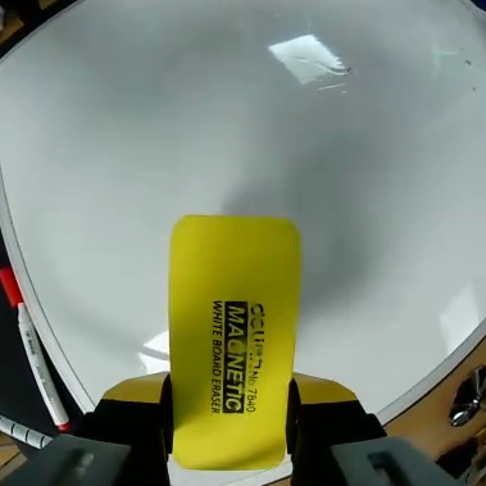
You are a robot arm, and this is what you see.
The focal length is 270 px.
the yellow eraser grasp width: 1.7 in
deeper object, the red-capped marker pen vs the yellow eraser: the red-capped marker pen
